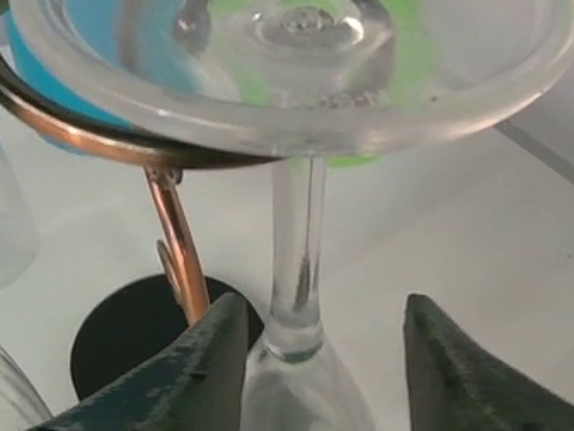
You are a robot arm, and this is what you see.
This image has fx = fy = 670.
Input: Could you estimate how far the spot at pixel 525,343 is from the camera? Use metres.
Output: Somewhere near 0.444 metres.
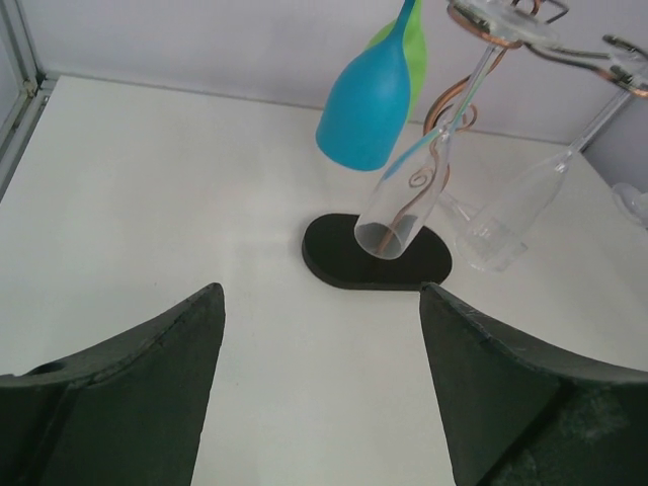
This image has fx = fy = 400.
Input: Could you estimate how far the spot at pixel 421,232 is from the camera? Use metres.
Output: Somewhere near 0.593 metres.
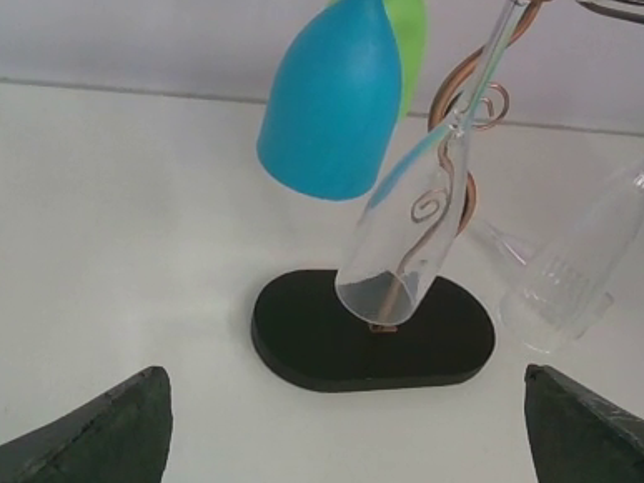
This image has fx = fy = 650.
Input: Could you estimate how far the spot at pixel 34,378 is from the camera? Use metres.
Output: Somewhere near 0.459 metres.
